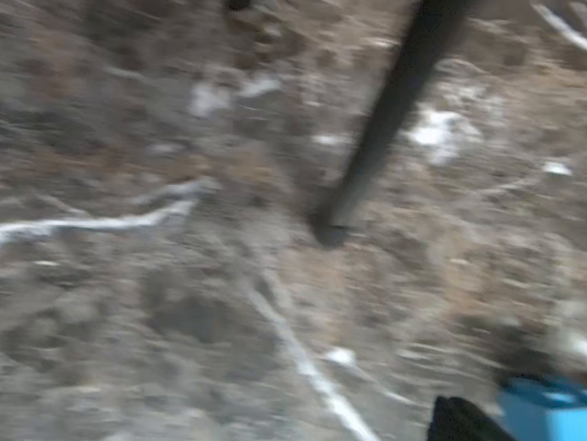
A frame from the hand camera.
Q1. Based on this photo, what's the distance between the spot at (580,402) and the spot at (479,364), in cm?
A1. ~3.6 centimetres

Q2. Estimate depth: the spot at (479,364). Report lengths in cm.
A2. ~24.2 centimetres

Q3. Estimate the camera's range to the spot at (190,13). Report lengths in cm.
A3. ~22.4 centimetres

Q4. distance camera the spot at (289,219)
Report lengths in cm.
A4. ~22.5 centimetres

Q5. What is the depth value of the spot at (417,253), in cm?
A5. ~24.0 centimetres

